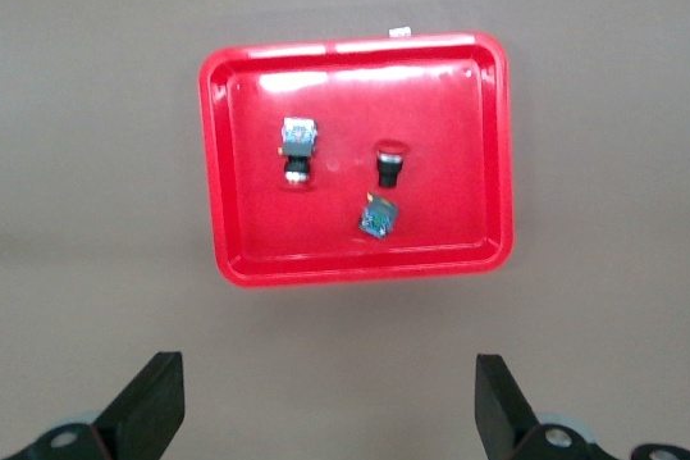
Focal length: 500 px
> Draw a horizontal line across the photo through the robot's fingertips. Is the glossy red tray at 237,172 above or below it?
above
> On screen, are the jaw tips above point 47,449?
yes
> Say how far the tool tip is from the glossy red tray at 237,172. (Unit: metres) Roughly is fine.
0.43
